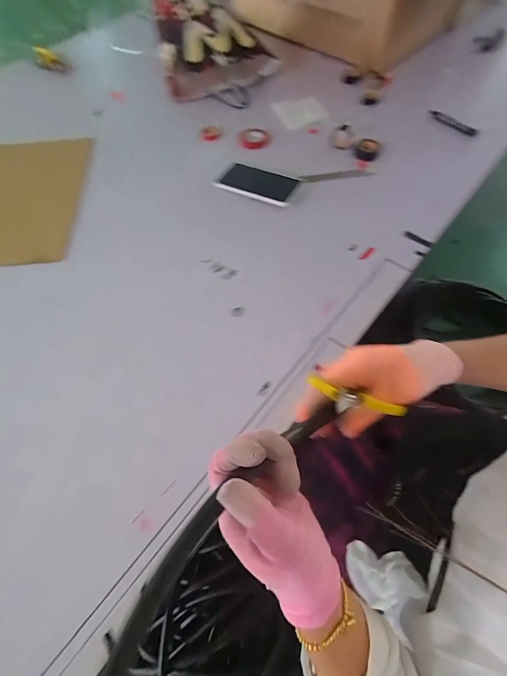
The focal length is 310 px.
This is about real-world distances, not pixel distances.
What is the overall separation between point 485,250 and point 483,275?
0.170 meters

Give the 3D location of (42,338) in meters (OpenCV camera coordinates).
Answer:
(-0.344, 0.000, 0.506)

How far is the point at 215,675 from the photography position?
1.749 ft

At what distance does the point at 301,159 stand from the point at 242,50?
0.376 meters

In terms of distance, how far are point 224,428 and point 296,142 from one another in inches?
25.10

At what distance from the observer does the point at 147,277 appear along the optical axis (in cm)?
53.1

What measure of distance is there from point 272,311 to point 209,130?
47.0 centimetres

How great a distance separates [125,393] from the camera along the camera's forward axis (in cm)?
55.0

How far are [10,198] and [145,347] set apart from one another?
0.555 meters

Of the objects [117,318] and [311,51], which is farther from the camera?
[311,51]

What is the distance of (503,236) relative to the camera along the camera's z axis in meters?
1.771

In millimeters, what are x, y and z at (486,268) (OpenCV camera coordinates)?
(1407, -422, 1879)

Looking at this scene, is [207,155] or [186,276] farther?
[207,155]

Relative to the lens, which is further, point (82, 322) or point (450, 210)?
point (450, 210)

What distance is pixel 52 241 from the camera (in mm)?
841

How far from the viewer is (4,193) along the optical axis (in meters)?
0.731

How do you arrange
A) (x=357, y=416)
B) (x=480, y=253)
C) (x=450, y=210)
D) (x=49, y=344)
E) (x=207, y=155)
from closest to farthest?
1. (x=357, y=416)
2. (x=49, y=344)
3. (x=207, y=155)
4. (x=450, y=210)
5. (x=480, y=253)

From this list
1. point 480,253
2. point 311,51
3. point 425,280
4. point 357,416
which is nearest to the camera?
point 357,416

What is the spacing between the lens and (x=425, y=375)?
315mm

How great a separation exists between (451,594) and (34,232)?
1046mm

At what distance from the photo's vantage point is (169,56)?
2.639 ft

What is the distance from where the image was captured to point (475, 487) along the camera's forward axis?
1.032 feet

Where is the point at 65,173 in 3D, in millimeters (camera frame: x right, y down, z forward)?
(-449, -392, 741)
